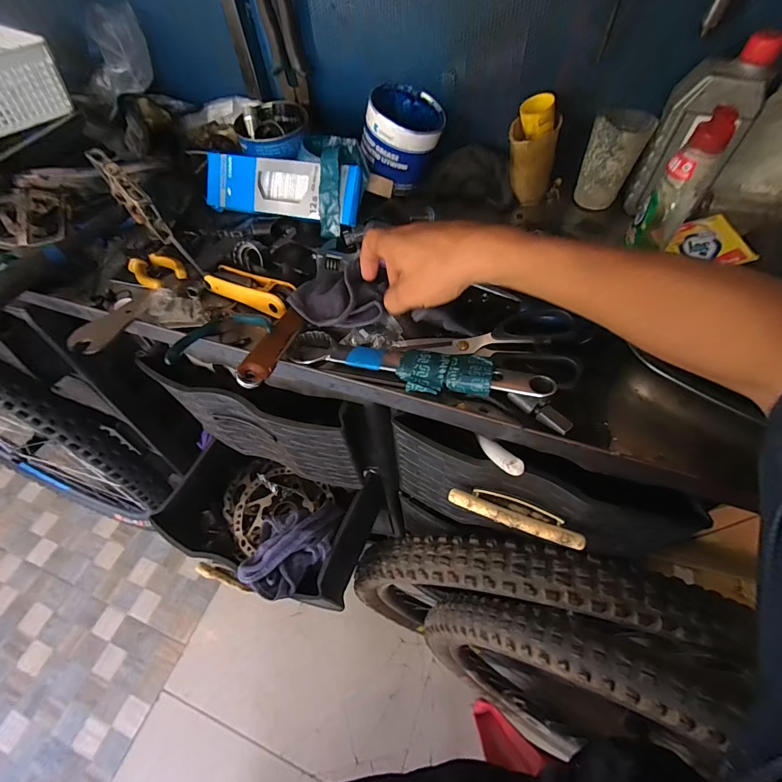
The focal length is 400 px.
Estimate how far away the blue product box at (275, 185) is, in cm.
52.5
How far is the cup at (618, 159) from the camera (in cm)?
49.6
